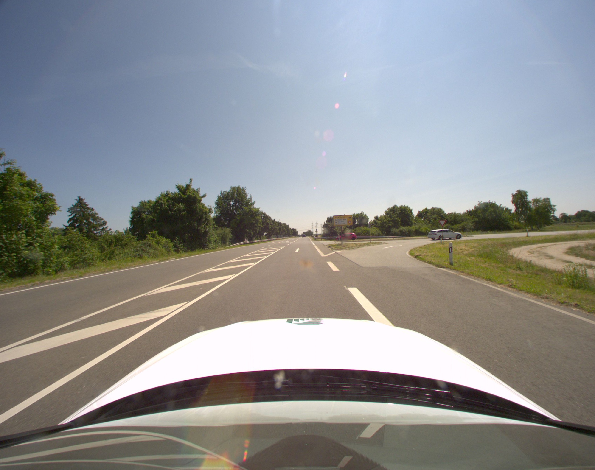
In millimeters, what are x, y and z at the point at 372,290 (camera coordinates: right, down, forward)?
(1915, 1516, 6007)

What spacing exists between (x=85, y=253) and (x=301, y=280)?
15197mm

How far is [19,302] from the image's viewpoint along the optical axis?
18.0ft

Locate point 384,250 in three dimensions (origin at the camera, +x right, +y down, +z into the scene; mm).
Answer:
(6875, 1397, 18571)

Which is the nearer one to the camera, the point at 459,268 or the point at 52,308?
the point at 52,308

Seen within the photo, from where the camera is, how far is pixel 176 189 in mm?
28138

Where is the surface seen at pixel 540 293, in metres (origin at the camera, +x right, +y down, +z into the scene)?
(5.55, 1.37, 5.16)

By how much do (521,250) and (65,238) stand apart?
3207 centimetres

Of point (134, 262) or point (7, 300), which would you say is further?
point (134, 262)

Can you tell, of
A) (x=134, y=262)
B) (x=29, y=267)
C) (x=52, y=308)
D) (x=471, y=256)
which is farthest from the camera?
(x=134, y=262)

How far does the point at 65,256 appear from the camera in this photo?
506 inches

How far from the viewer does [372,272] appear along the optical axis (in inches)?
343

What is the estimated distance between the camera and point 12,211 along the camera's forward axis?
32.9 ft

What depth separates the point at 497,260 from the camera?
1206cm

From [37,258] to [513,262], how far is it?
71.9 feet

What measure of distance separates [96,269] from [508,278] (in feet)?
61.9

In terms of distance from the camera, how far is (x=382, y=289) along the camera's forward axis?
600cm

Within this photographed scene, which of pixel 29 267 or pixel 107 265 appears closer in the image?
pixel 29 267

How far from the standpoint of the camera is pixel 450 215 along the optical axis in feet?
242

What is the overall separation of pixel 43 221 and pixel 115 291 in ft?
33.0

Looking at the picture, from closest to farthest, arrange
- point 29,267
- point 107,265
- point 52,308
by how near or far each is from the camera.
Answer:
1. point 52,308
2. point 29,267
3. point 107,265

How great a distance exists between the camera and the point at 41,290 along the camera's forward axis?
6.90 metres

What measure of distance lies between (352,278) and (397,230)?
203 ft
